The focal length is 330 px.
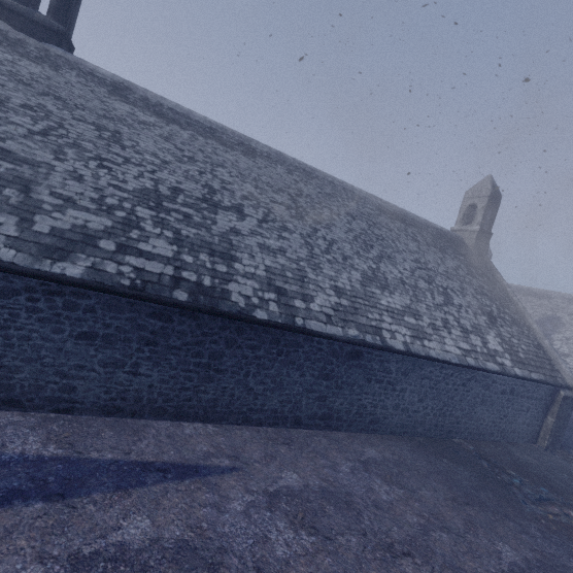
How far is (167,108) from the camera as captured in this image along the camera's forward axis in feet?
39.5

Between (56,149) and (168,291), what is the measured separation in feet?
16.1

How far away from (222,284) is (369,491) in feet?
19.3

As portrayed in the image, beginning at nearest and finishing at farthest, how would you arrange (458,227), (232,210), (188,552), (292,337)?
(188,552), (292,337), (232,210), (458,227)

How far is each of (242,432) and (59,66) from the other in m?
12.8

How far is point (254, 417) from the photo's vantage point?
29.1ft

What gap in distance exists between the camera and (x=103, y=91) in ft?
35.8

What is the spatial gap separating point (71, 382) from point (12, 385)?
3.26 ft

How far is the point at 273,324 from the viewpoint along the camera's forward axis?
8392mm

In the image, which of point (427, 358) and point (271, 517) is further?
point (427, 358)

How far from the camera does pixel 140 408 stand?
7.55 m

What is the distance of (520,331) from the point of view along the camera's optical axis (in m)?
16.3

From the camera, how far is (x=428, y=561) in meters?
6.22

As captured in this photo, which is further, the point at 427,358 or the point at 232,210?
the point at 427,358

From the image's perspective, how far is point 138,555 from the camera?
455 centimetres

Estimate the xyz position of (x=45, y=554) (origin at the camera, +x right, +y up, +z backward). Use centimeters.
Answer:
(-303, -336, -417)

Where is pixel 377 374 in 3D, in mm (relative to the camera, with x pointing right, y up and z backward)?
(2829, -2728, -10501)

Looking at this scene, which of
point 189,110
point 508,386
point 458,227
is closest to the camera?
point 189,110

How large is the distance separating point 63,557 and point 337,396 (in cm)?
720

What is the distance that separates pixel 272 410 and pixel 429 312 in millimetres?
7276

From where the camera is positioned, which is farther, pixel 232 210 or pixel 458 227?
pixel 458 227

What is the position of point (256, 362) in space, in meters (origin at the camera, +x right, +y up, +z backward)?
(-0.80, -1.94, -8.59)

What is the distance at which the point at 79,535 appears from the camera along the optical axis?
4.55 meters
